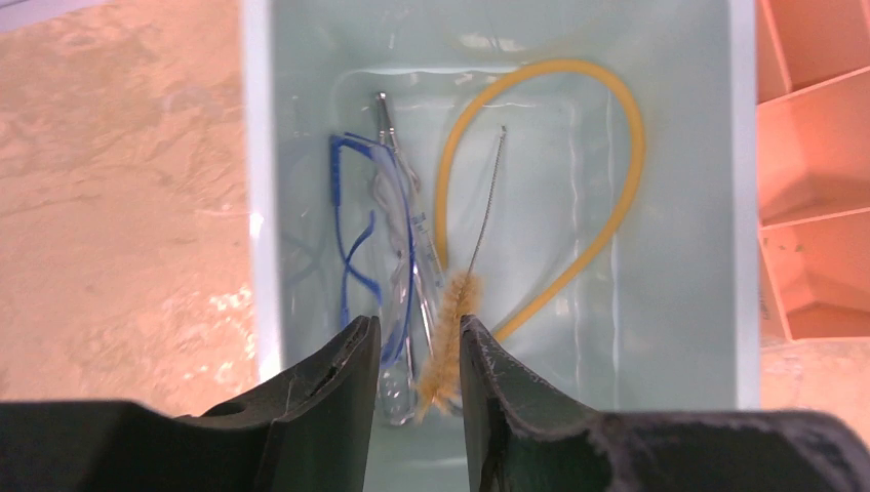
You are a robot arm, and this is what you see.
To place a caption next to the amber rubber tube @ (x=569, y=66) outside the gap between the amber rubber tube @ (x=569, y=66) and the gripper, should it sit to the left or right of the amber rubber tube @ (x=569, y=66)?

Right

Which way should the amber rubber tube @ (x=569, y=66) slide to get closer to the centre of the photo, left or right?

Left

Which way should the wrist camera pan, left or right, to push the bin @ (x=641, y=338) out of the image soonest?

Left

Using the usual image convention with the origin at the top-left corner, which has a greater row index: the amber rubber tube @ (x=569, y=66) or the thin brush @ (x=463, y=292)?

The thin brush

